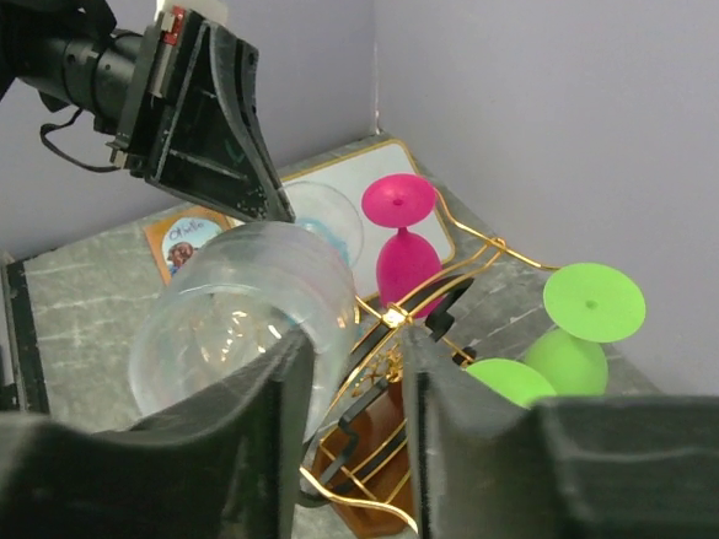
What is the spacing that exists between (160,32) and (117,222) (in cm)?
70.3

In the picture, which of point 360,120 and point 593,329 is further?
point 360,120

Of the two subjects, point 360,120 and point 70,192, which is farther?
point 360,120

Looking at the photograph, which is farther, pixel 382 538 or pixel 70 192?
pixel 70 192

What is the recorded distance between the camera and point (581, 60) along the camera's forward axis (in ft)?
1.77

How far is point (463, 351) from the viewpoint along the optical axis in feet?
1.91

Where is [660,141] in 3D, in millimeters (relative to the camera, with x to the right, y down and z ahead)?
(317, -134, 494)

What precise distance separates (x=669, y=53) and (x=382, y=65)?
564mm

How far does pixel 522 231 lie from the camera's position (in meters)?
0.76

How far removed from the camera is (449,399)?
0.09 metres

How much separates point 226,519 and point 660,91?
558 millimetres

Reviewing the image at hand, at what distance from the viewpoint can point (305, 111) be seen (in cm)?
92.7

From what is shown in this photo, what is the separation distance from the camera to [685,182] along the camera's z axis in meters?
0.49

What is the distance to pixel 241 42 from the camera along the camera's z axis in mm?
297

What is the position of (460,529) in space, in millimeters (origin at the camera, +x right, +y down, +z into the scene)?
(13, 35, 63)

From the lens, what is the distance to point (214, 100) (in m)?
0.28

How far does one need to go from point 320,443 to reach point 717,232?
0.49 metres

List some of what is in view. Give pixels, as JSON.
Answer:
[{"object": "bowl", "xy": [240, 310]}, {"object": "rack", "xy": [400, 316]}]
